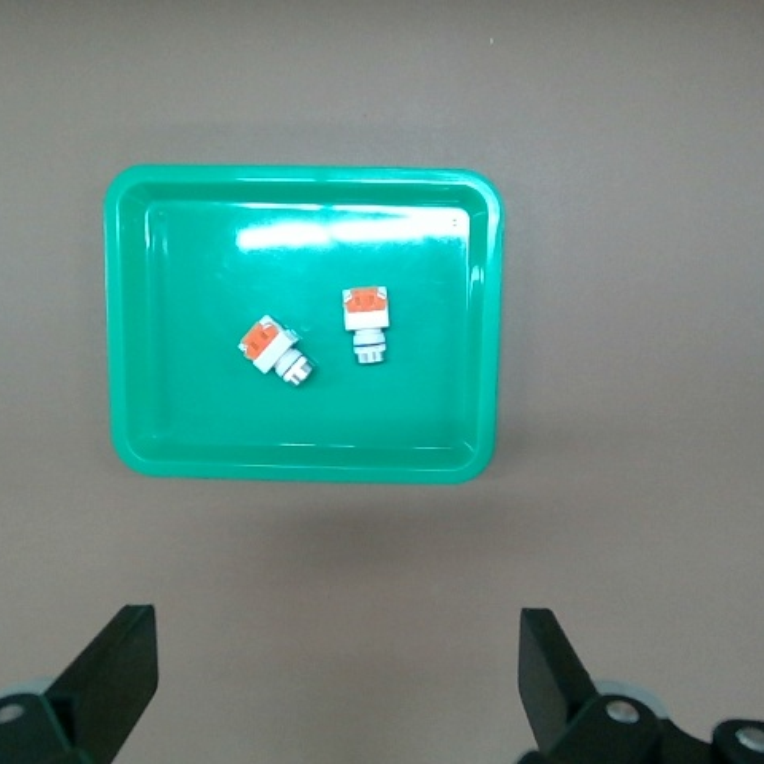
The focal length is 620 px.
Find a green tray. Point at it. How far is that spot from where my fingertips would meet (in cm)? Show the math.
Where the fingertips would meet: pixel (340, 622), depth ≈ 16.4 cm
Green tray: pixel (183, 428), depth ≈ 56.2 cm
Ahead = object depth - fingertip depth = 56.2 - 16.4 = 39.8 cm
Right of the fingertips ≈ -16.8 cm
Down from the fingertips ≈ -2.6 cm
Distance = sqrt(ahead^2 + right^2 + down^2) = sqrt(39.8^2 + (-16.8)^2 + (-2.6)^2) = 43.3 cm
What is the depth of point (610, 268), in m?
0.534
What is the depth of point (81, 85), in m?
0.524
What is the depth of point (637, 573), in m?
0.567
